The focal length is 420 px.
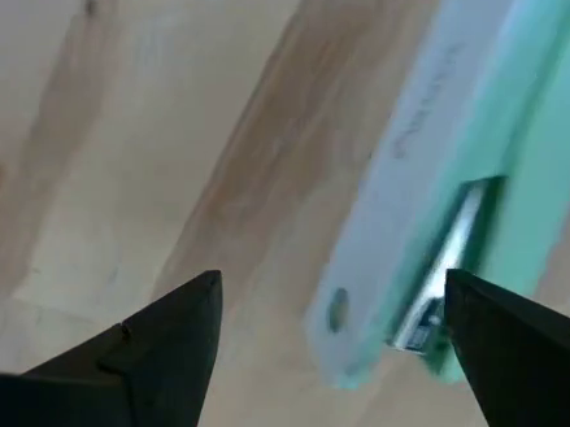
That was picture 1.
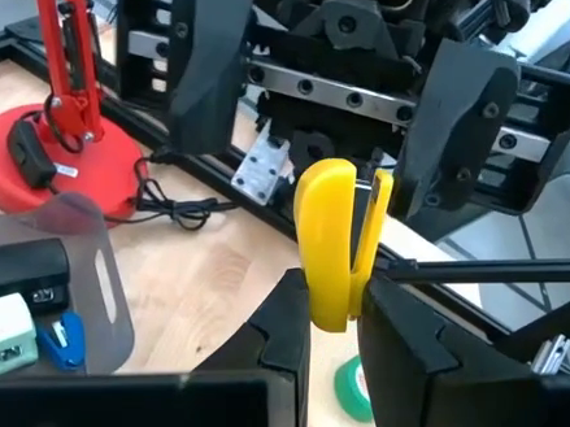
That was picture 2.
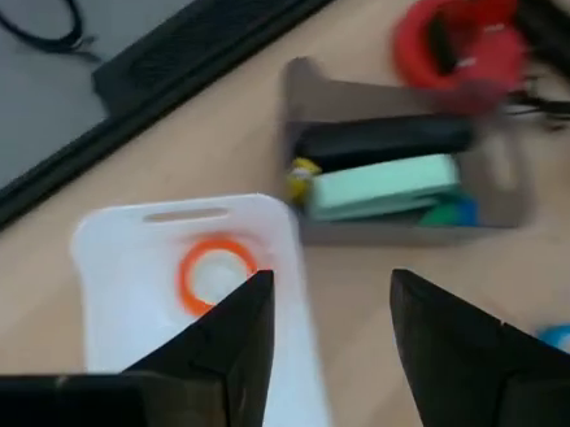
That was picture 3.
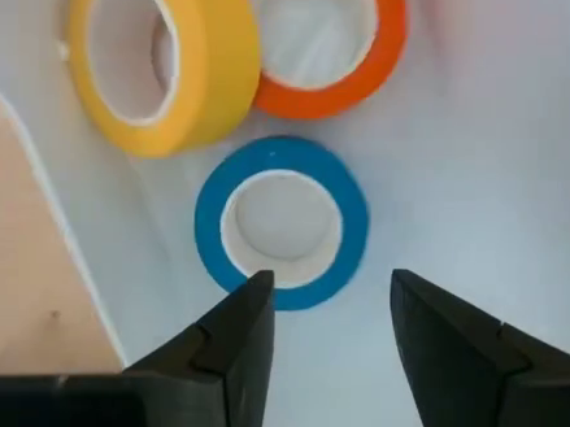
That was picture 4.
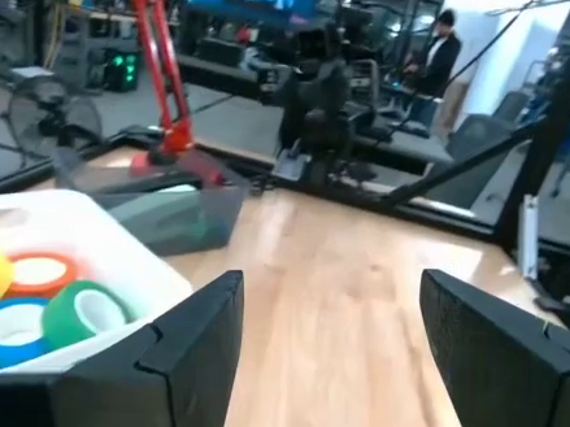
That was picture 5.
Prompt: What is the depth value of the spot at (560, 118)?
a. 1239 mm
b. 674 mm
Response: b

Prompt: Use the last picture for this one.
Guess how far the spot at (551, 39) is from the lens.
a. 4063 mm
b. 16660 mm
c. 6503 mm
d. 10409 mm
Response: a

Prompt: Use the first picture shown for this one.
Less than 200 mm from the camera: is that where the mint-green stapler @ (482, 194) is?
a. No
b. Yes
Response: b

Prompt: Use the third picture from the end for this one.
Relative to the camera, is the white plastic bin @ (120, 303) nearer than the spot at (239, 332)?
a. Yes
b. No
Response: b

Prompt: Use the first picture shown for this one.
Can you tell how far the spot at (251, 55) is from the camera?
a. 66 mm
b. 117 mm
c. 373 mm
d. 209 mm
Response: b

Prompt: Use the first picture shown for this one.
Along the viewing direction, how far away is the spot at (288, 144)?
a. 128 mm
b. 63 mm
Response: a

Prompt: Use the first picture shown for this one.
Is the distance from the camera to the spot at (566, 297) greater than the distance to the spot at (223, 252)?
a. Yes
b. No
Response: a

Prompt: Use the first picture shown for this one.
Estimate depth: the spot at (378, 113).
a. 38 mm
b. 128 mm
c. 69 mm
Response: b

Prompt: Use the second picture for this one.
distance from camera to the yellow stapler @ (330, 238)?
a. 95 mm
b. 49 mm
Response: a

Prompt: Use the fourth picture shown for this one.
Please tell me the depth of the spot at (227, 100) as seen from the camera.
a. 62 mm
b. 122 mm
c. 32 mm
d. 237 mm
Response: b

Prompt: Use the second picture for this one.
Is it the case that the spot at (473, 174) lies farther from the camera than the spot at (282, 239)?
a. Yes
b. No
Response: b

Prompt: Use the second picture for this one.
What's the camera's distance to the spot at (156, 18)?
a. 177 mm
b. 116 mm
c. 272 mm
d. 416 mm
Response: a

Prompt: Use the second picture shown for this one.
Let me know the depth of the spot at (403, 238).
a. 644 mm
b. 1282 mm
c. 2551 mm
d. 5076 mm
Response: a

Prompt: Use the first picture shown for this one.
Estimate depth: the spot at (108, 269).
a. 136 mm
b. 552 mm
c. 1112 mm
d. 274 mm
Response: a

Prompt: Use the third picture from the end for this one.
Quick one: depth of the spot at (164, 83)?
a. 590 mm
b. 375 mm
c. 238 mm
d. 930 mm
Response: b

